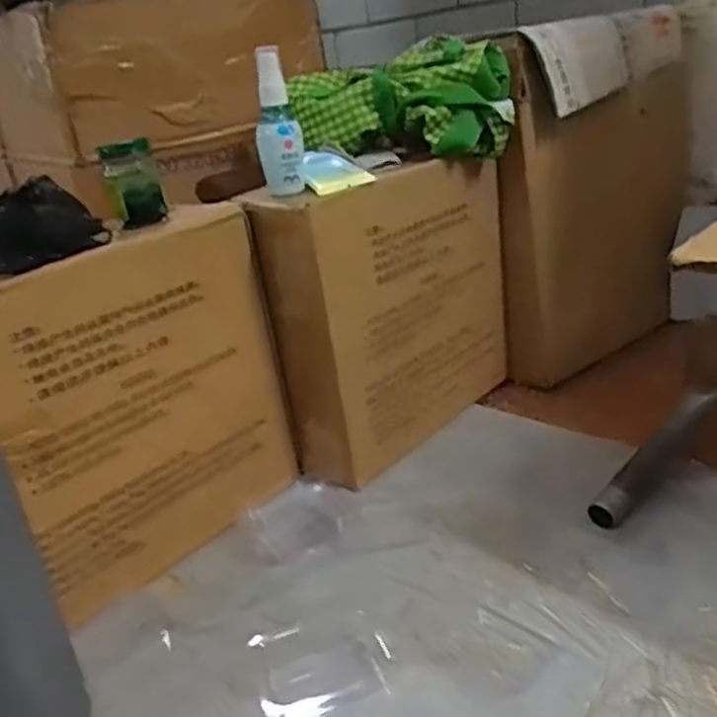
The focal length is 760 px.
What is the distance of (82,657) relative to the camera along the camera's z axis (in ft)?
1.818

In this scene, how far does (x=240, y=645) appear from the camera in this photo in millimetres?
565

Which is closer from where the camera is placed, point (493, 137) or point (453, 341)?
point (493, 137)

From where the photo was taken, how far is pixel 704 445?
0.718 m

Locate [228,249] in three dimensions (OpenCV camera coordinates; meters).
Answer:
(-0.111, -0.093, 0.650)

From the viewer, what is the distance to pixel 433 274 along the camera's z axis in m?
0.760

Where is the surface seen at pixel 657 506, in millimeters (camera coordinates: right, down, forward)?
(247, 122, 629)

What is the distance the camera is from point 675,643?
0.496 meters

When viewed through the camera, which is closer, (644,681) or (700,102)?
(644,681)

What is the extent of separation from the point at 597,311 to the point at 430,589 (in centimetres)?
44.8

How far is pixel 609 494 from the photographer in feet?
2.020

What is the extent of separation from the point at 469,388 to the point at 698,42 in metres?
0.532

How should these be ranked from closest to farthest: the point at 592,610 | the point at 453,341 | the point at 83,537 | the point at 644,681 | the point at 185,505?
the point at 644,681 → the point at 592,610 → the point at 83,537 → the point at 185,505 → the point at 453,341

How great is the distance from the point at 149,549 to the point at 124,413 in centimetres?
11.8

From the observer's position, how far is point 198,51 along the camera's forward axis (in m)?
0.845

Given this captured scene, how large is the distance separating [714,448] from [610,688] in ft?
1.080

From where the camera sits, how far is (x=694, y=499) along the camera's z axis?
0.632 meters

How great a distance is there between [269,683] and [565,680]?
19.8 centimetres

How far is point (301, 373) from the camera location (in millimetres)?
711

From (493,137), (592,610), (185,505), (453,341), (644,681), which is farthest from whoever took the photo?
(453,341)

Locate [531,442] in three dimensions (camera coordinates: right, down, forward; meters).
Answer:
(0.176, 0.086, 0.774)

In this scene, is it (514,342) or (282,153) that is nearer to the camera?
(282,153)

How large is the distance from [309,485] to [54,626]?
10.40 inches
